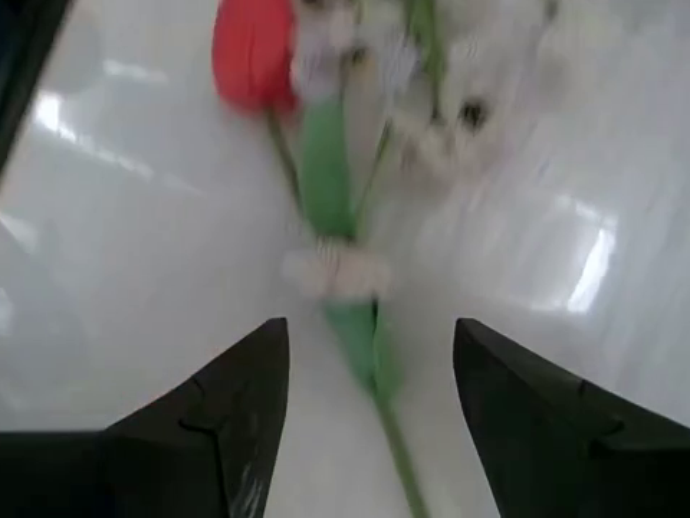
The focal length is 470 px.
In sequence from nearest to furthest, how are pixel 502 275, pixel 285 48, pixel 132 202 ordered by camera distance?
1. pixel 285 48
2. pixel 502 275
3. pixel 132 202

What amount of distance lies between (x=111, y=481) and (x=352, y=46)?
0.416ft

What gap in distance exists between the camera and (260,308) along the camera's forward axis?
0.540 feet

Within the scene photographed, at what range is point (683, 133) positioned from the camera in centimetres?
15.2

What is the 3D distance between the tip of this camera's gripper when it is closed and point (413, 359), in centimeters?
5.2

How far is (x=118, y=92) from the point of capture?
0.593 feet

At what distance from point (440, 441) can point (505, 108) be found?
0.106 meters

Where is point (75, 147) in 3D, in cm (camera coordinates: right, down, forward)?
(-10.8, -4.5, 18.1)

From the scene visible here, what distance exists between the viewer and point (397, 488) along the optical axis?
15.3cm

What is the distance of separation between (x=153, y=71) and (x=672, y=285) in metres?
0.199

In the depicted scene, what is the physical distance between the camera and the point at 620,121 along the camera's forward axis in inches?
6.09

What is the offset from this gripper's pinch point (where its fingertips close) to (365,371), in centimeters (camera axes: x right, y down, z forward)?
(0.0, 1.8, 4.3)

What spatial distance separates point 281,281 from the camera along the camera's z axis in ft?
0.540

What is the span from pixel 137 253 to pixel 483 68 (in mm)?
136

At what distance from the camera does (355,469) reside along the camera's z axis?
0.155 m

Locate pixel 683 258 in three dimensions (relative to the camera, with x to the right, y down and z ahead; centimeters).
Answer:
(10.7, 0.0, 14.8)

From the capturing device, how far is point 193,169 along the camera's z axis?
17.3cm

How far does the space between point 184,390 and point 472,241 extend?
0.114 metres

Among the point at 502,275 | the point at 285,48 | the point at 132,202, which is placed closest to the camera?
the point at 285,48

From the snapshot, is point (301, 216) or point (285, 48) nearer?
point (285, 48)

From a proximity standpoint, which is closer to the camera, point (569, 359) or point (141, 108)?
point (569, 359)

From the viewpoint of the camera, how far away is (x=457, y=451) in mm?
152

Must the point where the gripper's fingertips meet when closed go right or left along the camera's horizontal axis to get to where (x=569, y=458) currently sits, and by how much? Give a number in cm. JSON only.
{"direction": "right", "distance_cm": 2.3}

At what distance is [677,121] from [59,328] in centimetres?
23.0

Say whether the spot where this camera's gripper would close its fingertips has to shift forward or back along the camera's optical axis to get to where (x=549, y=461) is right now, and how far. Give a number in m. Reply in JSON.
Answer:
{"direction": "back", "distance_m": 0.042}

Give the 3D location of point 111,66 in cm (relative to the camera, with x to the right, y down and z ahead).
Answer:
(-9.4, -7.7, 18.2)
